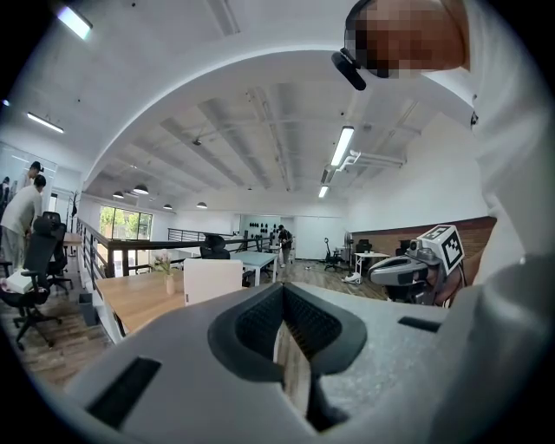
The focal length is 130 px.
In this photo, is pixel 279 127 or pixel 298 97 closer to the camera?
pixel 298 97

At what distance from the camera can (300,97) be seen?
1757mm

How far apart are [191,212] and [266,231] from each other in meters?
4.340

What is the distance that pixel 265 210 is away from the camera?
610.3 cm

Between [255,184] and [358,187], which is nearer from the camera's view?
[358,187]

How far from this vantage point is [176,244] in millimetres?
1320

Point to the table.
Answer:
(139, 299)

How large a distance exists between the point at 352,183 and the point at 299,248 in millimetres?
3478

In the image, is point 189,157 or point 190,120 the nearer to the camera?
point 190,120

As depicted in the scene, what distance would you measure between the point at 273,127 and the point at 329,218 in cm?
453.2

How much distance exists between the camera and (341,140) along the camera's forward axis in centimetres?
197.4

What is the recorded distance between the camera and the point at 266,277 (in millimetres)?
3236

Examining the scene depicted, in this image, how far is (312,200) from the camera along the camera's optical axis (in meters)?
5.953

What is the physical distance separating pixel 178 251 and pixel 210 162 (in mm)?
6467

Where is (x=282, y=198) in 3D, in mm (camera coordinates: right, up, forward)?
(163, 984, 6122)

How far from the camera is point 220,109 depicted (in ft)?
7.063

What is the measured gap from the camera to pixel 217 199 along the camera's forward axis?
6382mm

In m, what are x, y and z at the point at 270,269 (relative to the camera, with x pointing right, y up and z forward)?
(-0.239, -1.544, 3.845)
